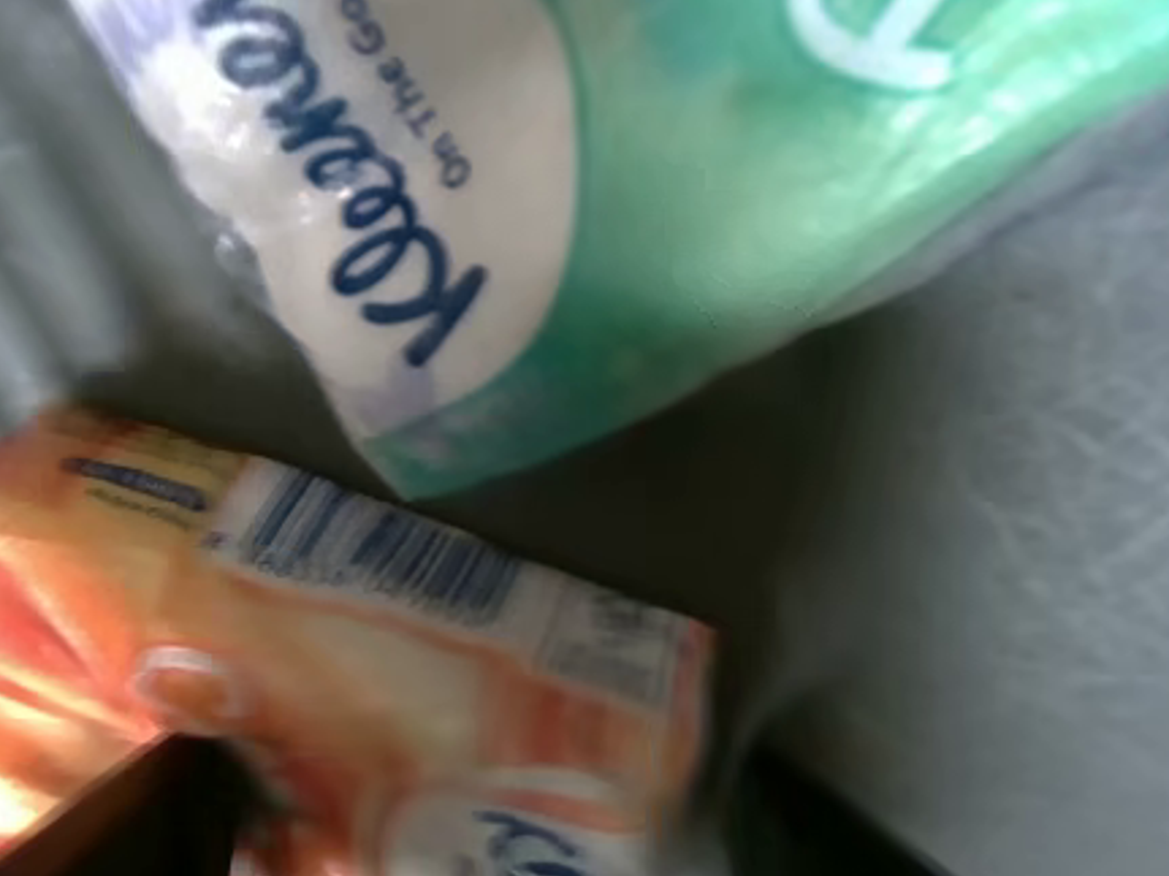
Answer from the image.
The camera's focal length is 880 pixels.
Cropping away the upper part of the picture bit by bit, which of the pale green packet located at (x=565, y=183) or the orange packet located at (x=166, y=589) is the last to remain? Answer in JSON.

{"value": "the orange packet"}

If the pale green packet located at (x=565, y=183) tows the orange packet located at (x=166, y=589) behind it, which way is the pair heading in the image, left or right? Answer in JSON.

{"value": "right"}

To reach the barcode located at (x=329, y=538) starting at the pale green packet located at (x=565, y=183), which would be the wrong way to move in the image, left or right? Answer in JSON.

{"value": "right"}

If someone said the barcode located at (x=329, y=538) is nearer the camera than the pale green packet located at (x=565, y=183), would they be right or wrong? Answer in JSON.

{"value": "wrong"}

Treating the image as a 2D array with row 0 at the bottom, is the pale green packet located at (x=565, y=183) in a higher-numbered row than the barcode located at (x=329, y=538)? Answer in JSON.

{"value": "yes"}

